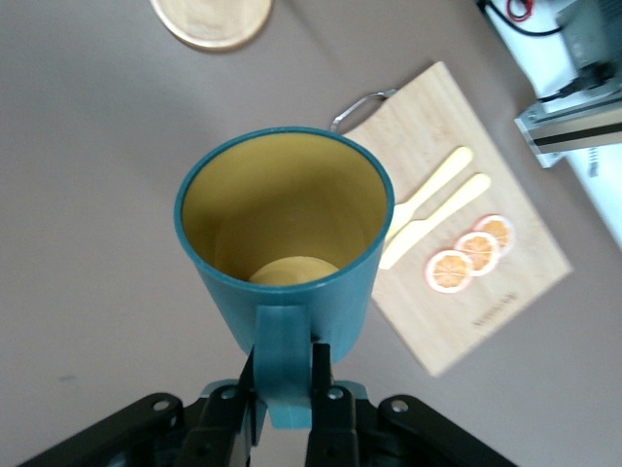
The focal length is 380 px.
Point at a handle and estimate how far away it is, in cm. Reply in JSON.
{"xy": [282, 352], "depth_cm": 11.3}
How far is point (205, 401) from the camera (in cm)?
12.4
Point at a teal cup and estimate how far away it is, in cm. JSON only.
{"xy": [284, 211], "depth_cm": 18.7}
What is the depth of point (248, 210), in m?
0.18
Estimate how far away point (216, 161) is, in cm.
15.3
